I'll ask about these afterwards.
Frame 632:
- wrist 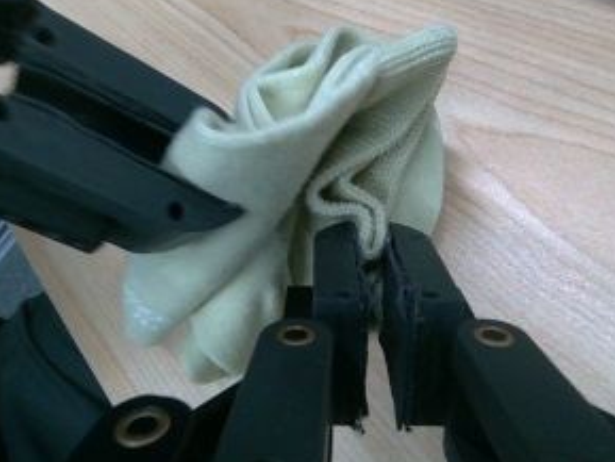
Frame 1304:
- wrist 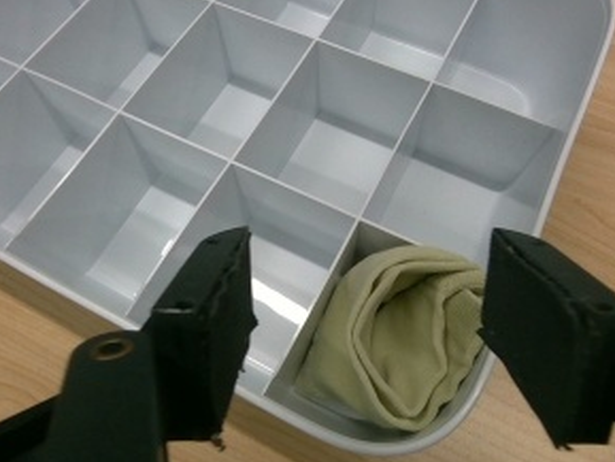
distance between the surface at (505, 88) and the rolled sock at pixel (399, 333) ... 18.3 centimeters
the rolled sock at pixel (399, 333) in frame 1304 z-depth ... 17.1 centimeters
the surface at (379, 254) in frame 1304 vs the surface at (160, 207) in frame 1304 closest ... the surface at (379, 254) in frame 1304
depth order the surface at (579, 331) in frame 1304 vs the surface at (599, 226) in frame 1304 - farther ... the surface at (599, 226) in frame 1304
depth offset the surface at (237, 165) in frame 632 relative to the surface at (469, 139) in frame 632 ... -5.0 centimeters
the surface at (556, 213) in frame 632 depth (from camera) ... 10.7 centimeters
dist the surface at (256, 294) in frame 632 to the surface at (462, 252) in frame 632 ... 5.5 centimeters
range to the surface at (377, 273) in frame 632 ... 8.5 centimeters
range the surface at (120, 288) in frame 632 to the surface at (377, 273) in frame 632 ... 10.4 centimeters
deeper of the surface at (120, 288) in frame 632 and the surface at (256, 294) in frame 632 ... the surface at (120, 288) in frame 632
